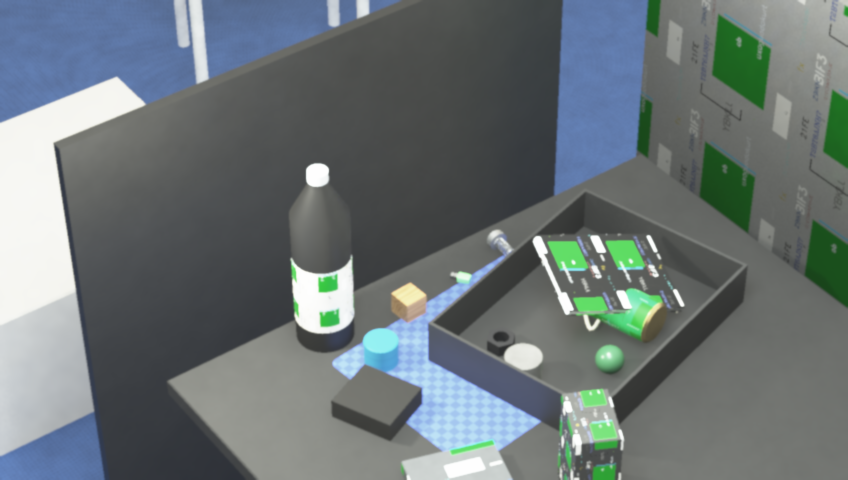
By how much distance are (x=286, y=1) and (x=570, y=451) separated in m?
2.703

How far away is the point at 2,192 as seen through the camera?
13.567ft

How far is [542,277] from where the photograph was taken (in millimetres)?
3198

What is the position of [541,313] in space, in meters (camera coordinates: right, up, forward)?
(0.179, -0.112, 3.134)

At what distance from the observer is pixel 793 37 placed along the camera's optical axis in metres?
2.997

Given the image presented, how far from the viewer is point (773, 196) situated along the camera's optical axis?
10.452 ft

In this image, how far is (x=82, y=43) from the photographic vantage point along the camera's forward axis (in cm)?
511.1

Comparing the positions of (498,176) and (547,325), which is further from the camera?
(498,176)

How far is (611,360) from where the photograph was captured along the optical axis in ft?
9.853

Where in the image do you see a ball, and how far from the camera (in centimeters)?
(609,359), 300.3 centimeters

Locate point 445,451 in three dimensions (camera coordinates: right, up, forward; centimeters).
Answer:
(3.0, -29.6, 288.6)

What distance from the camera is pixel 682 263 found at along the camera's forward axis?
3.190 meters

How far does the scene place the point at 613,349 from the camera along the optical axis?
9.878 feet

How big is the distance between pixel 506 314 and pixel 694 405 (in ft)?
1.083

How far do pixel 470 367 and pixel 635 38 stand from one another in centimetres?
226.6

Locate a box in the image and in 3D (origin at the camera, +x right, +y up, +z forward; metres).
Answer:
(589, 437), at (0.218, -0.261, 2.716)

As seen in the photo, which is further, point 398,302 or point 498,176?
point 498,176

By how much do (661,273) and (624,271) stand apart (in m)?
0.067

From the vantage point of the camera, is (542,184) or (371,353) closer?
(371,353)
